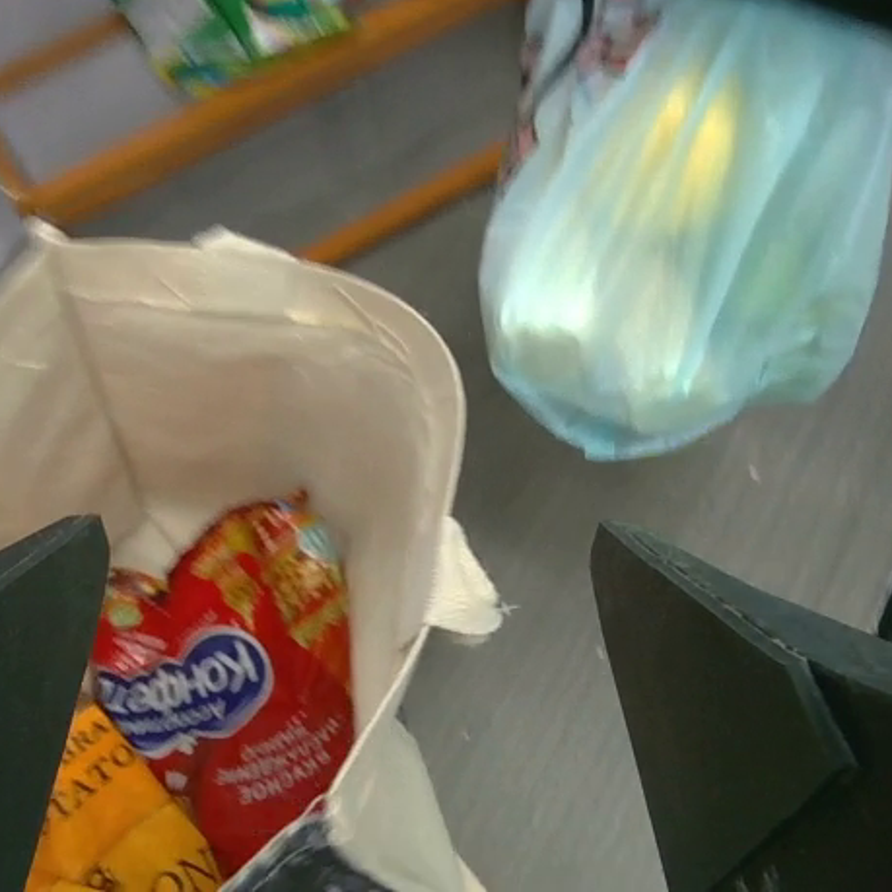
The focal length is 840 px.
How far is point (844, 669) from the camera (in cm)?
7.7
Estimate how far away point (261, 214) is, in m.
0.697
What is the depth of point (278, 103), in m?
0.571
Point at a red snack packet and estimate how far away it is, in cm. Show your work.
Pixel: (220, 653)
Endpoints: (136, 749), (347, 616)
Size in pixels = sqrt((347 - 136)^2 + (749 - 616)^2) = 249 px
Actual size ≈ 13.7 cm
Distance from the camera = focal length * actual size / size in pixels = 840 * 13.7 / 249 = 46.2 cm
